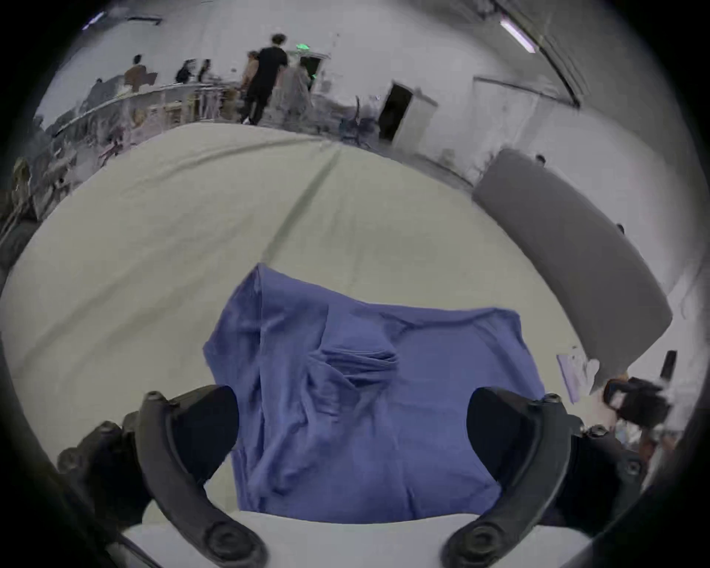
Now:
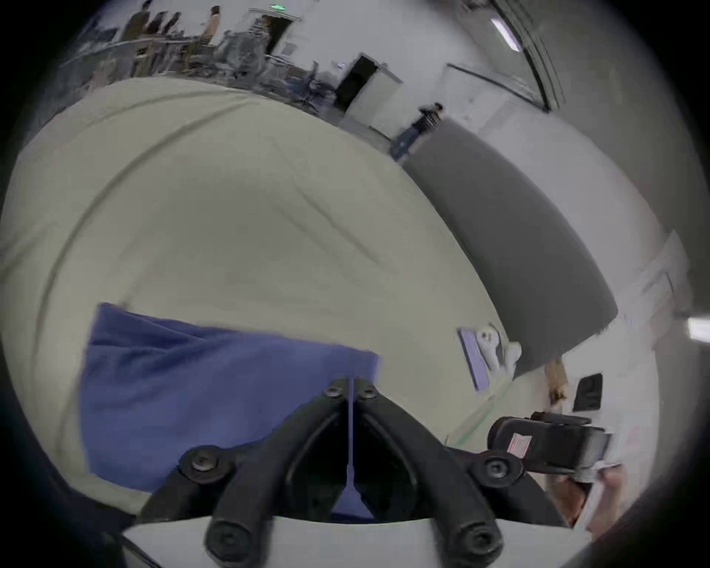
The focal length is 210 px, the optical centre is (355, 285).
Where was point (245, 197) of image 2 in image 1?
[412, 263]
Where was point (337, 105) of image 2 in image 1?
[381, 137]
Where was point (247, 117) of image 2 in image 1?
[349, 168]
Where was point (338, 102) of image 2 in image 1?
[382, 134]
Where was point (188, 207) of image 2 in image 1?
[378, 277]
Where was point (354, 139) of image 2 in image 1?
[430, 179]
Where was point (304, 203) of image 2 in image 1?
[448, 263]
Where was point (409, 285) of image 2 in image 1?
[525, 324]
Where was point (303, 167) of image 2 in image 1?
[426, 223]
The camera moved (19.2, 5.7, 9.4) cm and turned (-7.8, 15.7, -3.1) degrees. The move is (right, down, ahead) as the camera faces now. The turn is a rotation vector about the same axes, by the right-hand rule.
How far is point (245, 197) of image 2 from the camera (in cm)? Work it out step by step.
In image 1: (412, 263)
Lens distortion: too large to triangulate
Estimated depth ≈ 31.1 cm
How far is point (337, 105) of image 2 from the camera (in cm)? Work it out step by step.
In image 1: (381, 137)
Lens distortion: too large to triangulate
Estimated depth ≈ 496.0 cm
